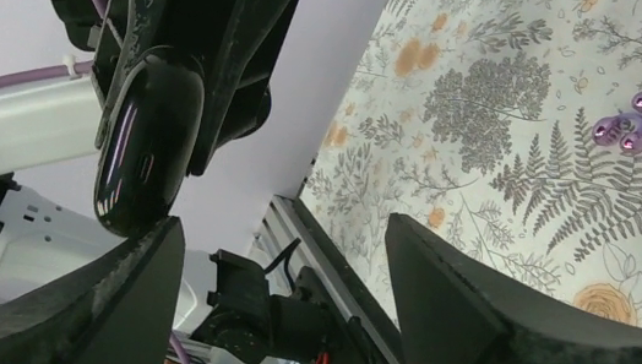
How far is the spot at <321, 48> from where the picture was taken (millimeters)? Estimated at 787 mm.
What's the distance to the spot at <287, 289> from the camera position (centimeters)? Approximately 68.4 cm.
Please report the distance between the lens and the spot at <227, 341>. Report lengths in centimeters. That's 49.6 cm.
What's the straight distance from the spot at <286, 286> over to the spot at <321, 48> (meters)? It's about 0.351 m.
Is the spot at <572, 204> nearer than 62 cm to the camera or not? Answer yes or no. yes
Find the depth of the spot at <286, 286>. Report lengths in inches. 27.3 in from the camera.
